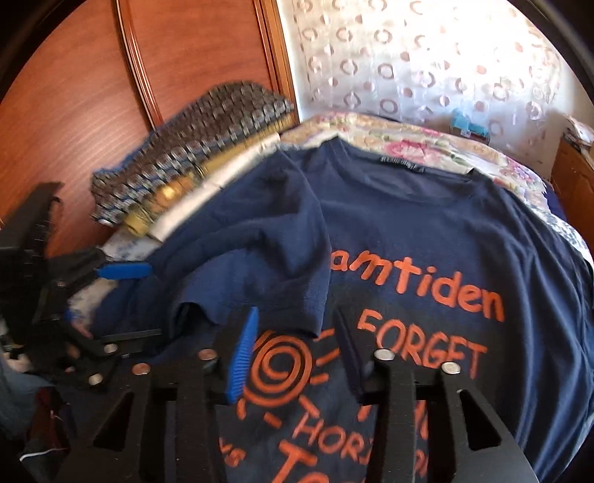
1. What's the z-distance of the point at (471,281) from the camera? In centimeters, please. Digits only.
12.8
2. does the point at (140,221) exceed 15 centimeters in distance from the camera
yes
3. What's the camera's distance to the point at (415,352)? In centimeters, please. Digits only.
11.3
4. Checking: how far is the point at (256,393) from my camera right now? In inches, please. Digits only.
4.5
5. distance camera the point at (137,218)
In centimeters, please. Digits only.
22.7
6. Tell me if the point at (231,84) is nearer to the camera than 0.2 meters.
no
